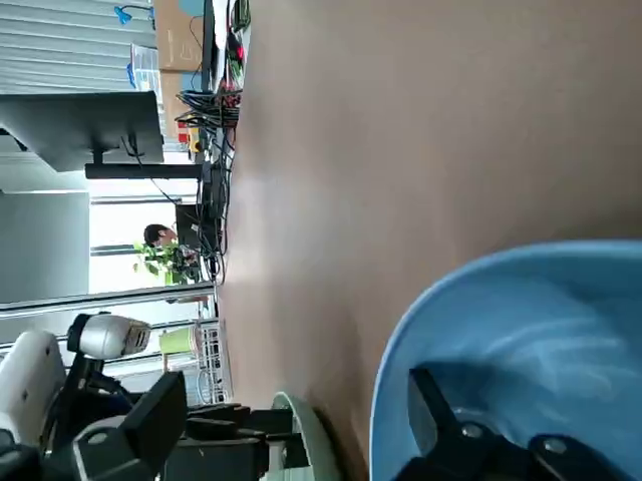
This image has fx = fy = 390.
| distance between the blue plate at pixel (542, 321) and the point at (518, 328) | 0.8 centimetres |
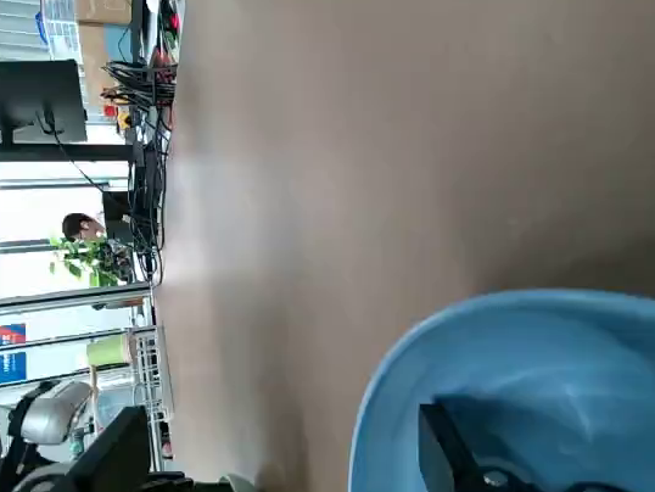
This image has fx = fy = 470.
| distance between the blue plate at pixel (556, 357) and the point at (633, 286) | 2.4 centimetres |
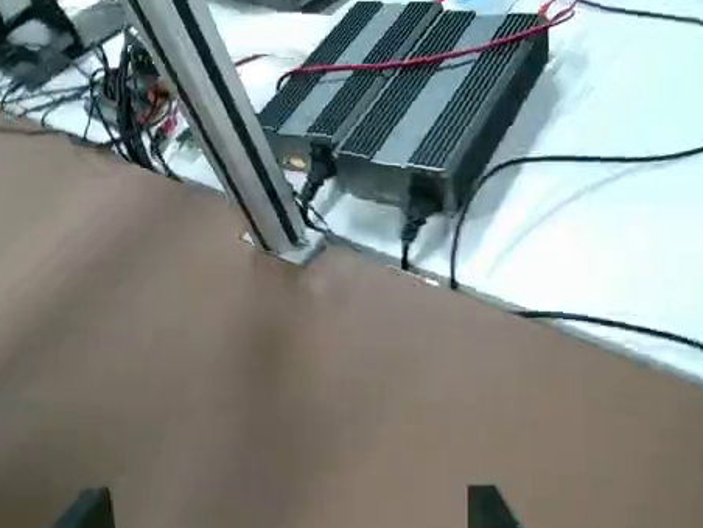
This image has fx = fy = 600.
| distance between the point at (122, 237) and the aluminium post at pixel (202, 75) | 29.8 centimetres |
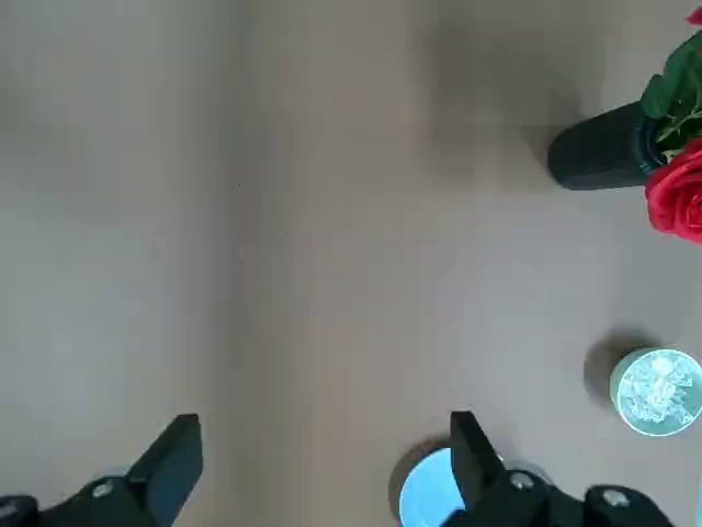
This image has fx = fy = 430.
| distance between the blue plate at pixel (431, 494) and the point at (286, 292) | 40.0 centimetres |
